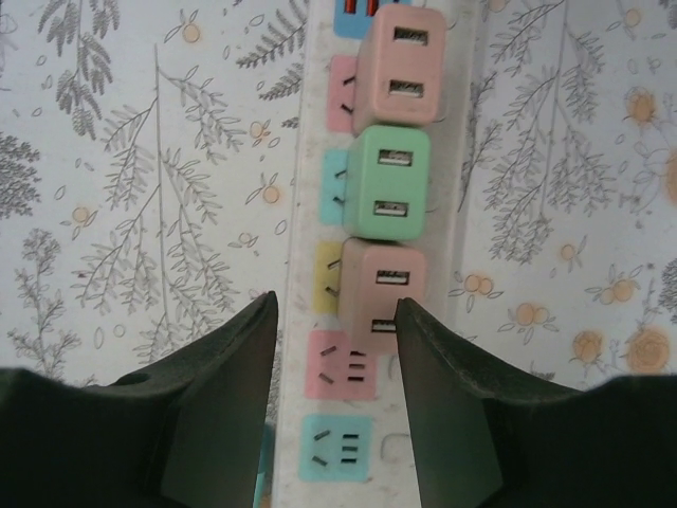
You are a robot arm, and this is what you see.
How much is the distance from the spot at x=409, y=138 to the socket at x=304, y=254 (centimetres)? Answer: 7.5
Tell me the distance from the viewpoint to the socket at x=304, y=254. I need it in centimetres. Answer: 19.3
What is the distance between the spot at x=540, y=332 and the spot at x=163, y=194, measured point to point (centimetres)? Answer: 22.2
Checking: how far is the spot at x=394, y=380 from my camera right now (centimetres)? Answer: 20.2
